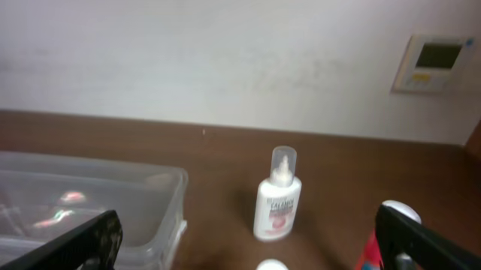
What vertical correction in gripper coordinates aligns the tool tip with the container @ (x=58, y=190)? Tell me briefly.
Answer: Move 0.160 m down.
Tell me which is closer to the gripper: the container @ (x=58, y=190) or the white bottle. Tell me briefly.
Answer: It would be the white bottle.
